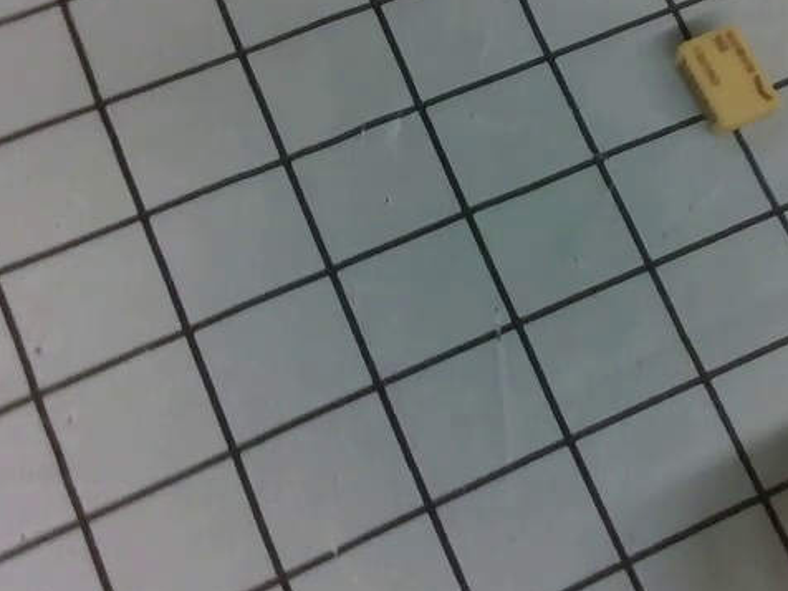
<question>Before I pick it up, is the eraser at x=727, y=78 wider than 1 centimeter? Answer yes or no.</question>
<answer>Yes</answer>
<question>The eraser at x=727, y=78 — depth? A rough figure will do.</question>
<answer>About 36 centimeters</answer>
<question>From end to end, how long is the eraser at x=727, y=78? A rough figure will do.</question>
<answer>About 4 centimeters</answer>
